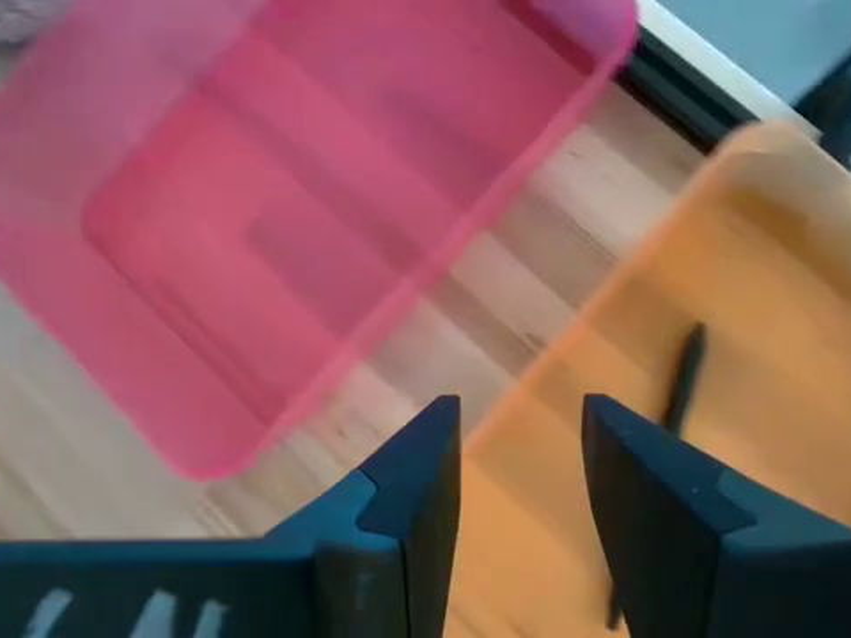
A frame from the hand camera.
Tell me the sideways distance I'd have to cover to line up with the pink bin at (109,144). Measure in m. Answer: left by 0.202
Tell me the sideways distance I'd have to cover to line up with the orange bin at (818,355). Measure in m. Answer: right by 0.151
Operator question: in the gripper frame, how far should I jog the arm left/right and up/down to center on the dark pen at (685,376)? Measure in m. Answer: right by 0.090, down by 0.064
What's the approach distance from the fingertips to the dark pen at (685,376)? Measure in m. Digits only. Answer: 0.149
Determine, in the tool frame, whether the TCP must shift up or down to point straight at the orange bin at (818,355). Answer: down
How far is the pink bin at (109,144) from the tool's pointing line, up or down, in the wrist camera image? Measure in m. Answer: up by 0.037
